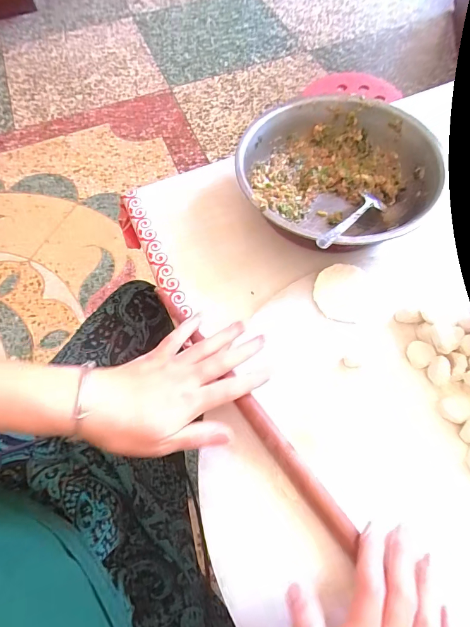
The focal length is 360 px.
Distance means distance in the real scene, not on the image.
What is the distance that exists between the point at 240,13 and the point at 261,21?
0.455ft

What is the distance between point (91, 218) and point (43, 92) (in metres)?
0.823

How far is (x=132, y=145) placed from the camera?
149.7 centimetres

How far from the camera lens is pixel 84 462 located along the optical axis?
390 mm

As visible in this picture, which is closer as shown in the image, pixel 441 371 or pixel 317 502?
pixel 317 502

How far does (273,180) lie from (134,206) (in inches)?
7.80

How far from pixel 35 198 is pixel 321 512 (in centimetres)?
147.1

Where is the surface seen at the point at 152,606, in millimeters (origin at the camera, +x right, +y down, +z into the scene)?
(-85, 300, 364)

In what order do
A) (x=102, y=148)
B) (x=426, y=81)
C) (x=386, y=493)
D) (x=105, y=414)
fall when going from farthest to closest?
(x=426, y=81), (x=102, y=148), (x=386, y=493), (x=105, y=414)

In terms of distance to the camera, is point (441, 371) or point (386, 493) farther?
point (441, 371)

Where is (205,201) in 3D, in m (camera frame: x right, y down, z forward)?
(-0.041, -0.155, 0.492)

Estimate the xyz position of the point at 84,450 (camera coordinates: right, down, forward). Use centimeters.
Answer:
(-16.9, 15.3, 39.8)

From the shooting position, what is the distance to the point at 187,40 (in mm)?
1865

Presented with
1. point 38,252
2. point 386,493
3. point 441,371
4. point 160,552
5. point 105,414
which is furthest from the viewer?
point 38,252

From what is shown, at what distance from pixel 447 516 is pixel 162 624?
29.6 centimetres

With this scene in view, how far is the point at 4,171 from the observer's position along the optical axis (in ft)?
4.663

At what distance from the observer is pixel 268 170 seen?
0.496m

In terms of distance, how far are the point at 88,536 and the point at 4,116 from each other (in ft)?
6.019

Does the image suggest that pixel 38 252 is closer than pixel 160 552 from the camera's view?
No

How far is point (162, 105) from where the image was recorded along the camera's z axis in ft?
5.363

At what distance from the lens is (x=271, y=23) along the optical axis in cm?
193.2

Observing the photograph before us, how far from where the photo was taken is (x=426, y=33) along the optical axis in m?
1.759

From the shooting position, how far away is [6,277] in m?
1.194
